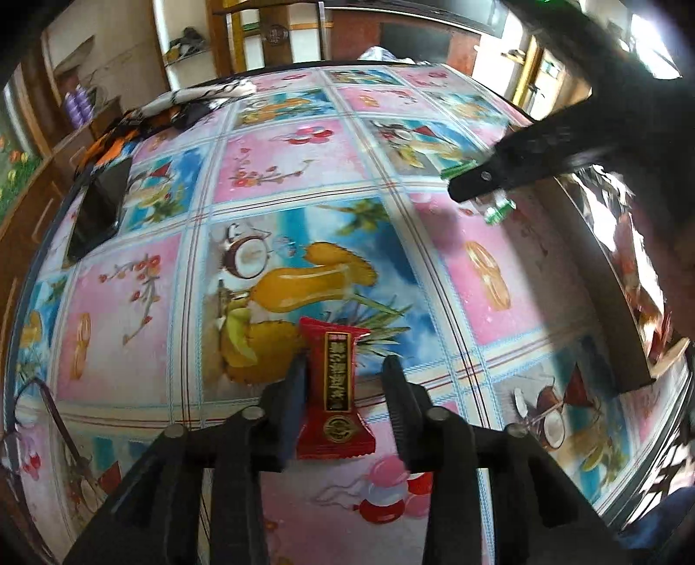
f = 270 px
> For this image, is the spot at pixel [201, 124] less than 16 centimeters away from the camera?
no
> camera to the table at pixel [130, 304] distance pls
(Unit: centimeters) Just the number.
14.0
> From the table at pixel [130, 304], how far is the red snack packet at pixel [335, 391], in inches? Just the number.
6.0
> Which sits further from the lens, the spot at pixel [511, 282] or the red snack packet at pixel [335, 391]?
spot at pixel [511, 282]
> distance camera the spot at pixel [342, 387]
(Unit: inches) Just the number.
4.2
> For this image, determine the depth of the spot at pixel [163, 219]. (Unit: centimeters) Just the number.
17.9
